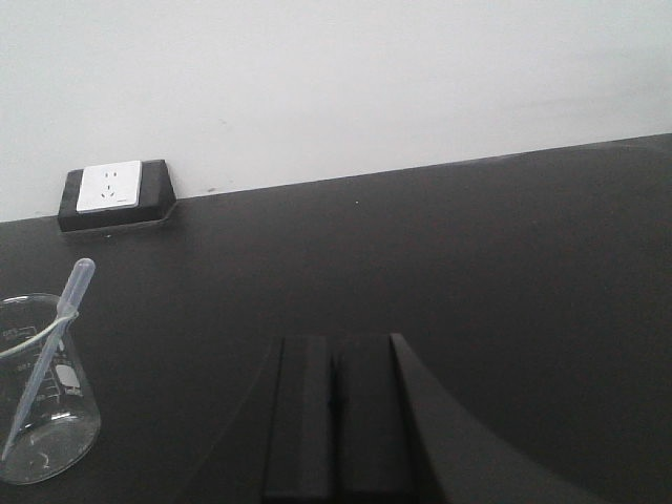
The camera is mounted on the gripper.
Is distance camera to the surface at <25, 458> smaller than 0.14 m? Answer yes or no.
no

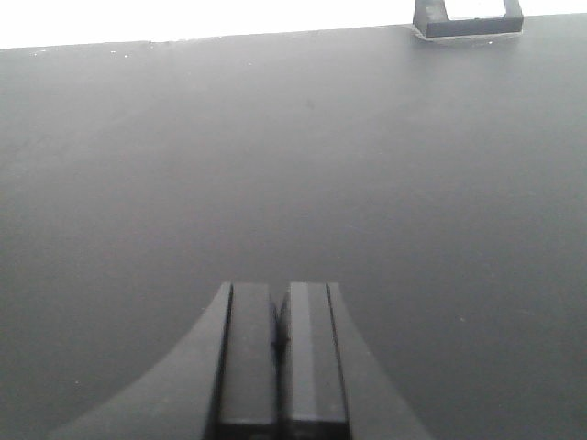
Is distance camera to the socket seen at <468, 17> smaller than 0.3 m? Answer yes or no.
no

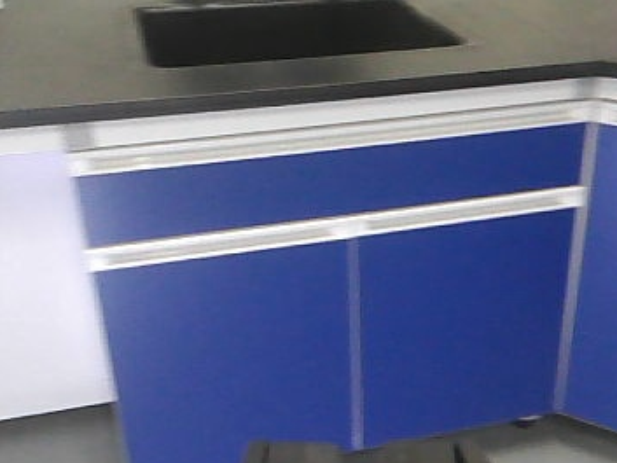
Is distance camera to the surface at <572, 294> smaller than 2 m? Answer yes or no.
yes

